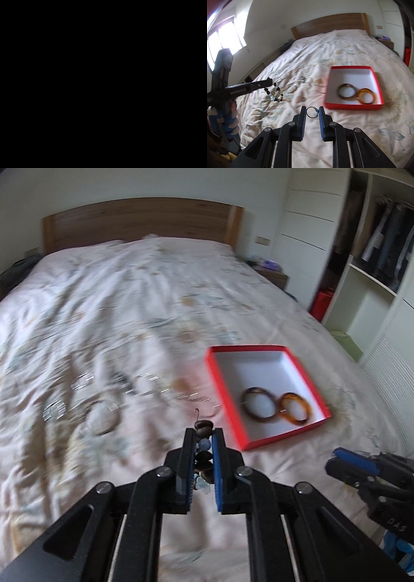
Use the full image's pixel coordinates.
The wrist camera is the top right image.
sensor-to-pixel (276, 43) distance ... 69.0 inches.
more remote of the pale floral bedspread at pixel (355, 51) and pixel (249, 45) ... Pixel (249, 45).
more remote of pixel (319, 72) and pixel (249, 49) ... Pixel (249, 49).
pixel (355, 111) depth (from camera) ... 8.7 inches.
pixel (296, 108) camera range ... 12.6 inches.
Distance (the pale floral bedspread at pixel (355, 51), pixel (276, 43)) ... 79.9 inches.
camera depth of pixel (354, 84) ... 12.0 inches.
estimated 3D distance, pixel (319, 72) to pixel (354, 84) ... 8.0 inches.
